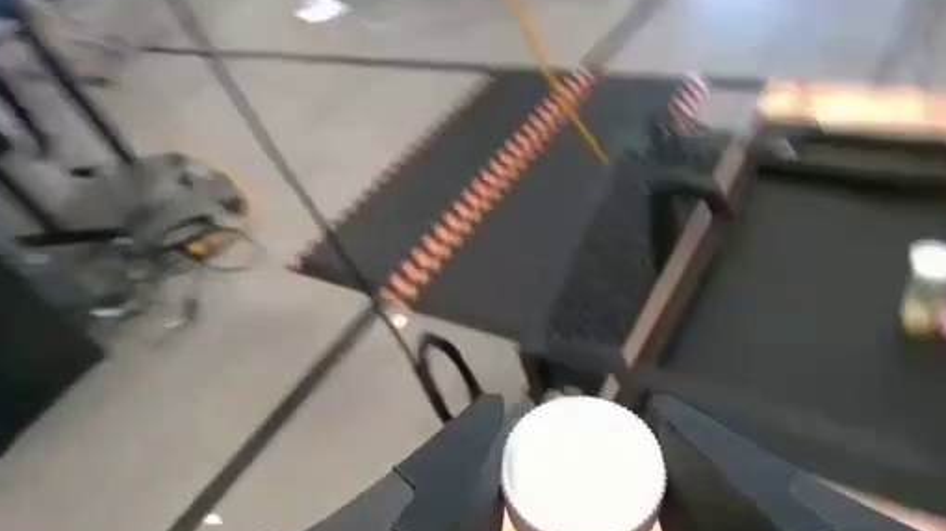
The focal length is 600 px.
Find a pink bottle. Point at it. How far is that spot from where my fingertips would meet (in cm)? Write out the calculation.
Where the fingertips would meet: at (580, 432), depth ≈ 11.0 cm
Pink bottle: at (583, 459), depth ≈ 9.6 cm
Forward = object depth - fingertip depth = 9.6 - 11.0 = -1.4 cm
Right of the fingertips ≈ -0.1 cm
Down from the fingertips ≈ 0.2 cm
Distance = sqrt(forward^2 + right^2 + down^2) = sqrt((-1.4)^2 + (-0.1)^2 + 0.2^2) = 1.4 cm
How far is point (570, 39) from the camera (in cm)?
289.4
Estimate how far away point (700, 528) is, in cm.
8.3
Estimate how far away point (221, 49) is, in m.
3.830
